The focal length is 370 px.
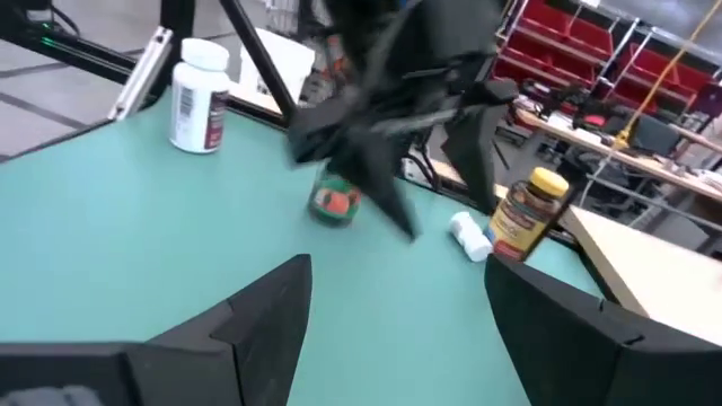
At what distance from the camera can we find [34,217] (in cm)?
30.7

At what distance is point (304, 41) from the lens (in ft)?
8.414

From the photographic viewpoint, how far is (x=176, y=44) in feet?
1.718

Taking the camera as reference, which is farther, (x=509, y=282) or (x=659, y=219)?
(x=659, y=219)

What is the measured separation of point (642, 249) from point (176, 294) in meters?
0.410

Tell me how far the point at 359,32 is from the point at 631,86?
4618 mm

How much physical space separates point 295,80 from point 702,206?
3.028m

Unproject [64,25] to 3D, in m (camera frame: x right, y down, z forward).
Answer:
(-0.483, -0.294, 0.590)

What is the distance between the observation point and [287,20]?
2473 mm

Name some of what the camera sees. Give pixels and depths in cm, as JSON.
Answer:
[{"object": "gummy jar", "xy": [336, 202], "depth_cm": 42.3}]

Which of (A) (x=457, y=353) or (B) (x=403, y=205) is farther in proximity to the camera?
(A) (x=457, y=353)

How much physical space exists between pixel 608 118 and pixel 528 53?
1.800 m

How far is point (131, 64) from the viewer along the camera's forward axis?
1.926 feet

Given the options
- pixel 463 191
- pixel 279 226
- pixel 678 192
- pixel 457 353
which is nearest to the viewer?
pixel 457 353

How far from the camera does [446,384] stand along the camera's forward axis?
0.318 m

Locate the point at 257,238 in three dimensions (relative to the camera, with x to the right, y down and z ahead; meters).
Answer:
(-0.109, 0.034, 0.384)

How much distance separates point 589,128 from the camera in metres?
2.313

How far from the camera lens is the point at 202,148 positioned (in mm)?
470
